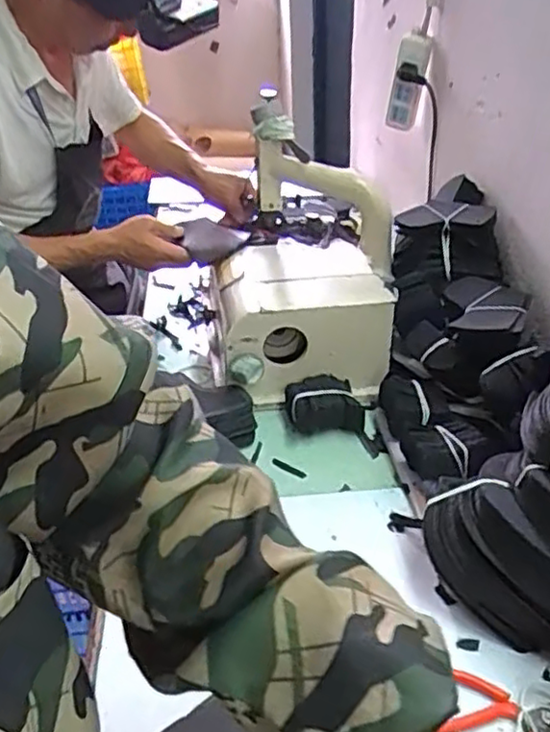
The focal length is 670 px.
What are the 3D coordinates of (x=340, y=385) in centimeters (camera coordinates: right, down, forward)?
(8.6, 2.5, 87.6)

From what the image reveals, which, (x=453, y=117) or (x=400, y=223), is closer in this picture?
(x=400, y=223)

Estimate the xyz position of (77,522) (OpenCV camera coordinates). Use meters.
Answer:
(-0.105, 0.083, 0.353)

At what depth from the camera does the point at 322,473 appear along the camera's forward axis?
79.2cm

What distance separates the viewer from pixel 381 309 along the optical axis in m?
0.85

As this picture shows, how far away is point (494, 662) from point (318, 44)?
2.60 meters

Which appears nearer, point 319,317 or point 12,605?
point 12,605

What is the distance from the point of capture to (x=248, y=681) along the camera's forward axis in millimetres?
318

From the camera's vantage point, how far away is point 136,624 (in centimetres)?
39.6

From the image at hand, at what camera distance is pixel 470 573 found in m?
0.59

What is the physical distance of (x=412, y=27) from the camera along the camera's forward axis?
3.846ft

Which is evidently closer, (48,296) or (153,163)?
(48,296)

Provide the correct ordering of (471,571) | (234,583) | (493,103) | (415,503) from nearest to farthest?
1. (234,583)
2. (471,571)
3. (415,503)
4. (493,103)

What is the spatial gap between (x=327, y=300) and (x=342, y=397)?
130mm

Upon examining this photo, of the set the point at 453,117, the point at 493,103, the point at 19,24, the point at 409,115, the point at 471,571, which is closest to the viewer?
the point at 471,571

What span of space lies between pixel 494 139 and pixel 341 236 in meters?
0.28

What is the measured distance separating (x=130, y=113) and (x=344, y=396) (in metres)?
0.64

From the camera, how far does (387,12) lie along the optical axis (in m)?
1.31

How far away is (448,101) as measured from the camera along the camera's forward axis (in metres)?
1.09

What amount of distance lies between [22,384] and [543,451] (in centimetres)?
44.7

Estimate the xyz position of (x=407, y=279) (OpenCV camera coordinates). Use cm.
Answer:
(18.1, -12.0, 92.0)

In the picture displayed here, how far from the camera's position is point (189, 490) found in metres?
0.33

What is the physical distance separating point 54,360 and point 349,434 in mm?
595
